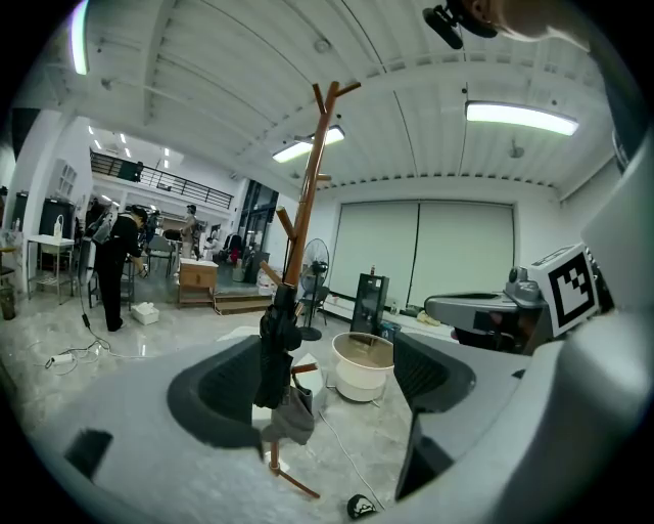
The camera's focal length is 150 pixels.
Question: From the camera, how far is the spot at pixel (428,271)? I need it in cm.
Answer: Approximately 253 cm.

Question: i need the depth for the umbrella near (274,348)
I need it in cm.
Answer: About 27 cm from the camera.

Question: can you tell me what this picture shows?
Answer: a fisheye view of a bright, white-walled workspace with a wooden coat rack in the middle, black gripper parts in front and people standing over on the left.

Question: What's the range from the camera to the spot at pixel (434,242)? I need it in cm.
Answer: Roughly 251 cm.

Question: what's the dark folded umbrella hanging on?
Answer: it's hanging on the wooden coat rack.

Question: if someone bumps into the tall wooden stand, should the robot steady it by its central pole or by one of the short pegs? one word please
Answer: pole

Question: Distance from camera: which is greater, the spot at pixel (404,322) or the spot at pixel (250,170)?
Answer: It would be the spot at pixel (250,170).

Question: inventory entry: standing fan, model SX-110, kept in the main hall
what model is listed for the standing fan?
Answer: the standing fan is listed as model SX-110.

